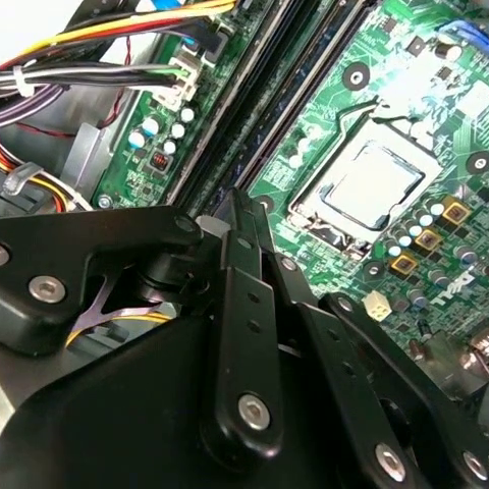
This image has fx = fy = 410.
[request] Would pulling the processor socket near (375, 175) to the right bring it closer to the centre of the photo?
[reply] No
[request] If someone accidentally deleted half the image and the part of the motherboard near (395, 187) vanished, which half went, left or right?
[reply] Right
